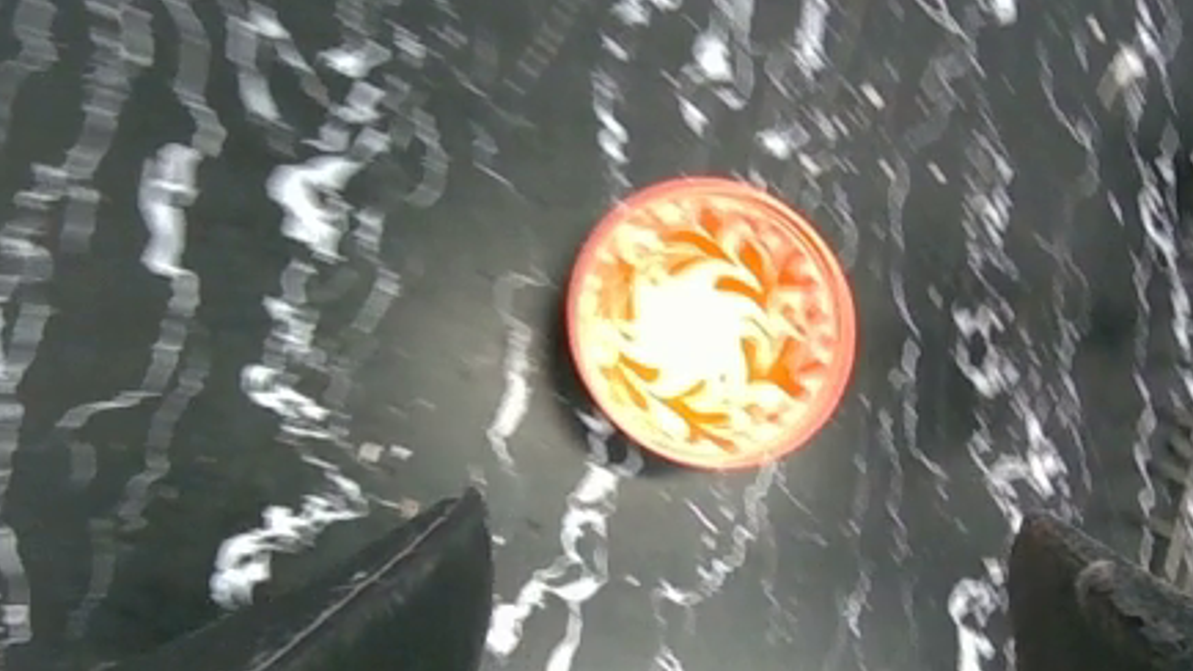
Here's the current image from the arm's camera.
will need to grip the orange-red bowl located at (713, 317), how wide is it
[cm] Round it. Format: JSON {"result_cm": 12}
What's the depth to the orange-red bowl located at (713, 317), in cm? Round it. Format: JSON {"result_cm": 47}
